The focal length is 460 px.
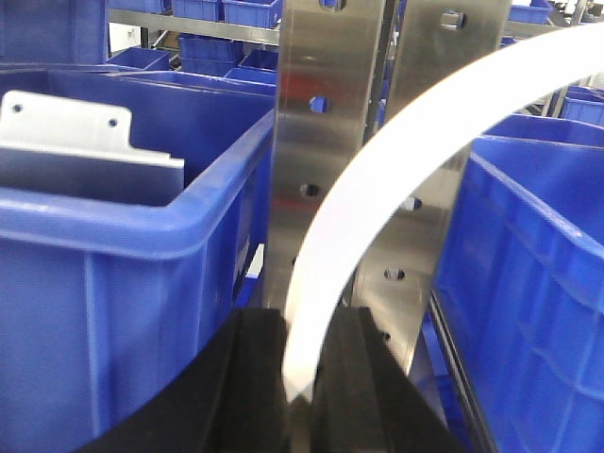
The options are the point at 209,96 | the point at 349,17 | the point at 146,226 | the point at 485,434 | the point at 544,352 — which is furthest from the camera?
the point at 209,96

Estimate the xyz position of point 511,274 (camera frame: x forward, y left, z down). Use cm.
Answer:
(33.7, -15.7, 4.9)

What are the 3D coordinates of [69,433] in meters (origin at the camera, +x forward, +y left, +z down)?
(0.234, 0.110, 0.113)

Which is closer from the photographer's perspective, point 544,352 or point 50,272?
point 50,272

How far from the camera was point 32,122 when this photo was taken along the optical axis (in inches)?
7.97

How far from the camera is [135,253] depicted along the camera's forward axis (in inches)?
7.34

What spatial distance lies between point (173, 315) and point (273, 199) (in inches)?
3.72

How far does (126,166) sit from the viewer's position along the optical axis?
207mm

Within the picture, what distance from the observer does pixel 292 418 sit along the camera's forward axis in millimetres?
87

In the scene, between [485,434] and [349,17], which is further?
[485,434]

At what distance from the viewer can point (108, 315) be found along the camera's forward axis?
20.7 centimetres

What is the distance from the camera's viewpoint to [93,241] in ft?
0.607

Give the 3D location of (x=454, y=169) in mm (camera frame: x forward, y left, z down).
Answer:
(261, -91, -20)

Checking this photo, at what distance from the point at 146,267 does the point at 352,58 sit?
141 millimetres

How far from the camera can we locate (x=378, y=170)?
0.308 feet

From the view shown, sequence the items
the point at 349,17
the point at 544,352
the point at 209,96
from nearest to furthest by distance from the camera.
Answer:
the point at 349,17
the point at 544,352
the point at 209,96

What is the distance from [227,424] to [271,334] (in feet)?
0.085

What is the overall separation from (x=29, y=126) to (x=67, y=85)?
516 mm

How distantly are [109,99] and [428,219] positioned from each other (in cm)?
53.0

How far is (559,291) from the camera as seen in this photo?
0.887 ft

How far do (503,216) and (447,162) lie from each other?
0.394ft

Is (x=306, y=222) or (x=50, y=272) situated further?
(x=306, y=222)

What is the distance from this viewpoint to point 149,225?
185 mm
